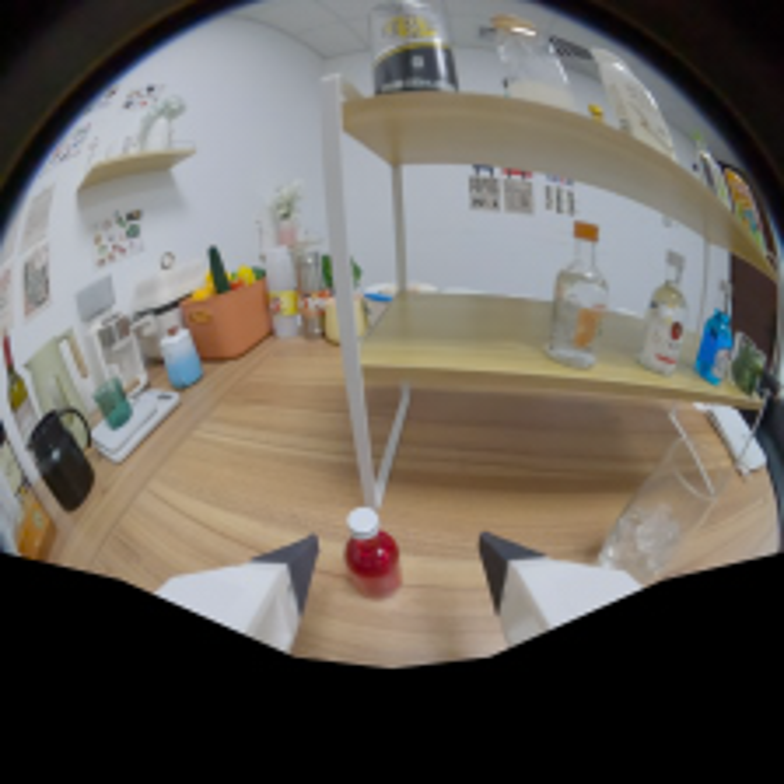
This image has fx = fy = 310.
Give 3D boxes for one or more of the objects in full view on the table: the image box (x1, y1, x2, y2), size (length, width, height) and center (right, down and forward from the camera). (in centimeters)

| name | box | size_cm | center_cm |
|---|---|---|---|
| red liquid bottle | [343, 508, 402, 598] | [3.4, 2.7, 9.7] | [-1.3, 11.8, 18.2] |

